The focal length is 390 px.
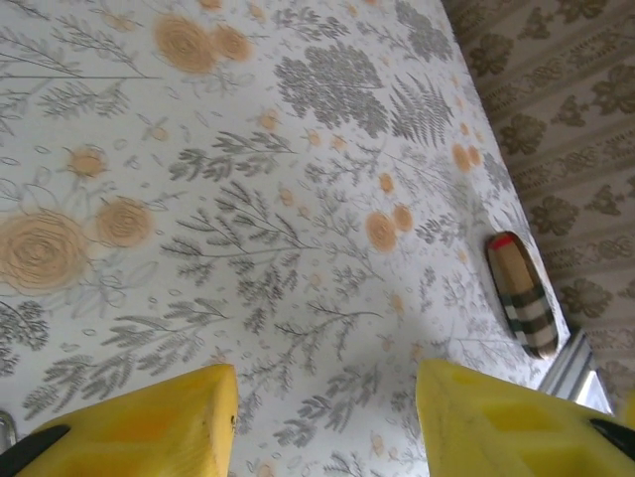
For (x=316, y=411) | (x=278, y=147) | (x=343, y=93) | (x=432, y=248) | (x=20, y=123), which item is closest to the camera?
(x=20, y=123)

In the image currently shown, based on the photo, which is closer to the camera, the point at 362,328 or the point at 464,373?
the point at 464,373

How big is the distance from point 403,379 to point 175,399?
29.0cm

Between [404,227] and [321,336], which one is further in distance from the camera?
[404,227]

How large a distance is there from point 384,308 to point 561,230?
0.44m

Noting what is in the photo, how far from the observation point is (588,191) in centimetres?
57.7

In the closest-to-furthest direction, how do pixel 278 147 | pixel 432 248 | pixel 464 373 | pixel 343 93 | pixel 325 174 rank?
pixel 464 373
pixel 278 147
pixel 325 174
pixel 343 93
pixel 432 248

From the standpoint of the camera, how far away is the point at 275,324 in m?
0.26

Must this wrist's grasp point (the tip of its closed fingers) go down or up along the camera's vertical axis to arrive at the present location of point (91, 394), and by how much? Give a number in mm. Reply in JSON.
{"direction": "down", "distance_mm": 42}

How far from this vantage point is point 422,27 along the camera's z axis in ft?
1.75

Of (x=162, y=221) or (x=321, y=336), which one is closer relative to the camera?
(x=162, y=221)

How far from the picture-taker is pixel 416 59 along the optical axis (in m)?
0.50

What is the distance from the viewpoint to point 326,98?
362mm

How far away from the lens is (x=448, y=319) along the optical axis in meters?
0.40

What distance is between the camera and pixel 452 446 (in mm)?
70

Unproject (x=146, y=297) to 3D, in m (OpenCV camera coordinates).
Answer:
(-0.098, 0.033, 0.216)

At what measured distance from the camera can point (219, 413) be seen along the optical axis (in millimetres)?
81

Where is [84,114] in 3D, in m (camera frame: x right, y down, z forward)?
(-0.135, -0.071, 0.219)

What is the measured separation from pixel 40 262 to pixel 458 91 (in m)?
0.55

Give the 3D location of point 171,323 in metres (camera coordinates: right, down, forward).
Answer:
(-0.086, 0.048, 0.221)

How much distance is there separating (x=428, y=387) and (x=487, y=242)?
1.479ft

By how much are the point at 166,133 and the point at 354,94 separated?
8.30 inches

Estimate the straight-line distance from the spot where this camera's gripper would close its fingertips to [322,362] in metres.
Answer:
0.20

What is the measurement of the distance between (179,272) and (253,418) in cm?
10.1

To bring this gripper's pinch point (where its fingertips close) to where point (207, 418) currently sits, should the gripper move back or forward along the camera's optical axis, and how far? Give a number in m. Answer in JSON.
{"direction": "back", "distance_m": 0.021}

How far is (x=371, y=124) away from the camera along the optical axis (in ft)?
1.30

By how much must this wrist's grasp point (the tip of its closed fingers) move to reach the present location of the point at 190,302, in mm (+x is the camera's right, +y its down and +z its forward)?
(-80, 4, 137)
